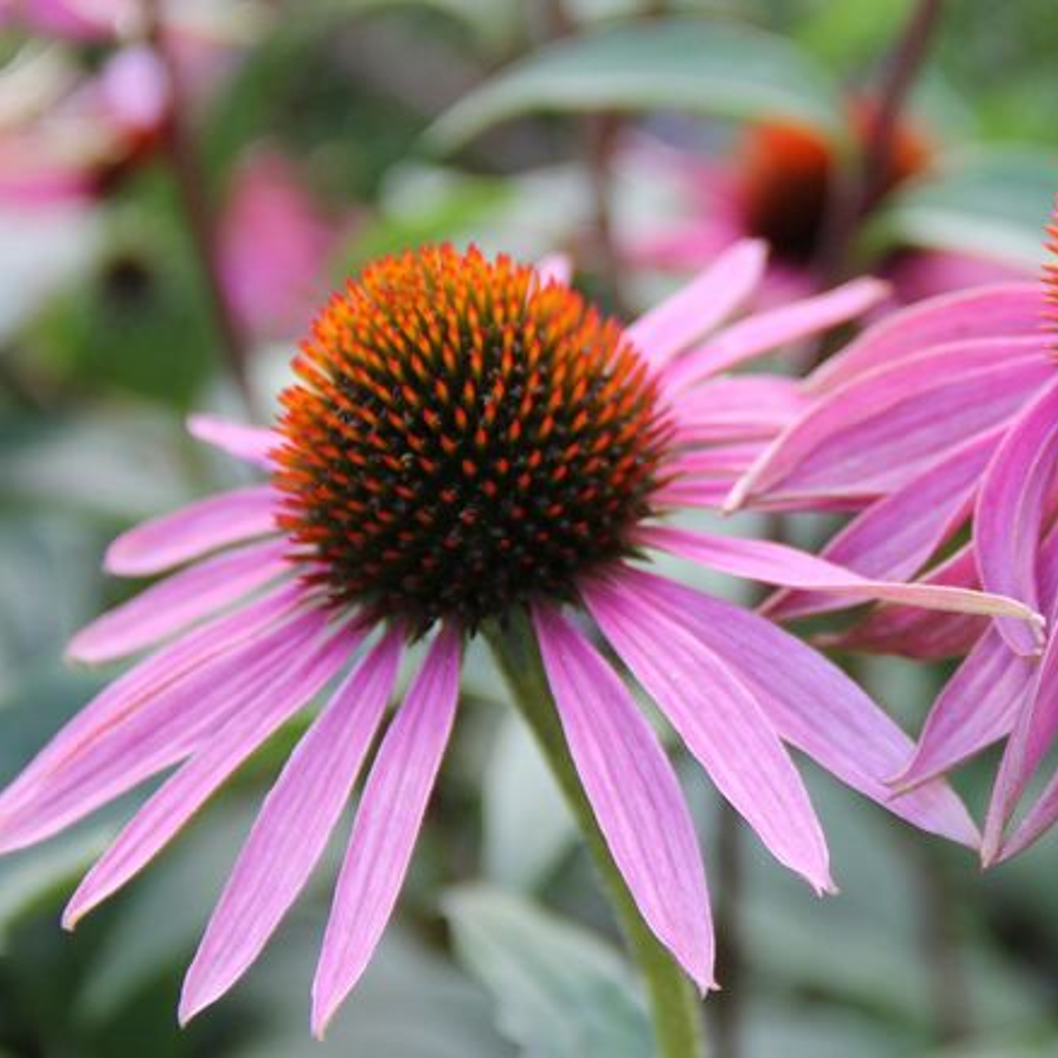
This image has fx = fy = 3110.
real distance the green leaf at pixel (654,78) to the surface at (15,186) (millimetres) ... 138
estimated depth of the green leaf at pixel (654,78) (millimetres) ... 357
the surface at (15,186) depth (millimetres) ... 449
